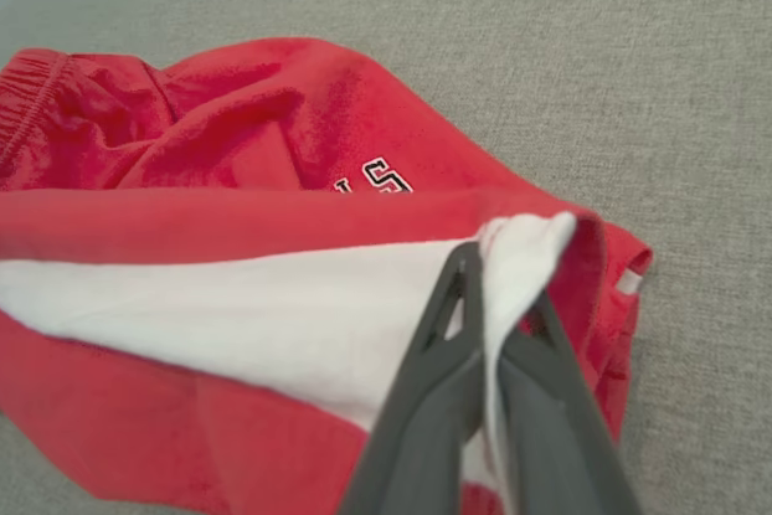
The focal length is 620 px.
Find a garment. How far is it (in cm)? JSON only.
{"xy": [143, 277], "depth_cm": 16.1}
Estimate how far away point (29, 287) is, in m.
0.174
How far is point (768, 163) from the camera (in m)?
0.171
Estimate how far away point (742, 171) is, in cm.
17.2
